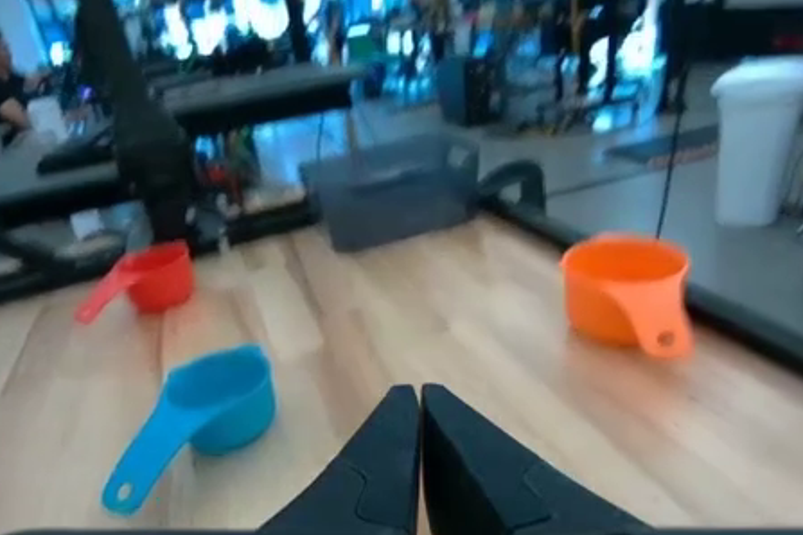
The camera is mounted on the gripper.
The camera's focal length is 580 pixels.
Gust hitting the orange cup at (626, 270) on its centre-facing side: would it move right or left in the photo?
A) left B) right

B

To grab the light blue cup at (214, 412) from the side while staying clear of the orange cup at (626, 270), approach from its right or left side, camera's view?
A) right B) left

B

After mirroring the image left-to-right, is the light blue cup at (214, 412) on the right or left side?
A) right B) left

A

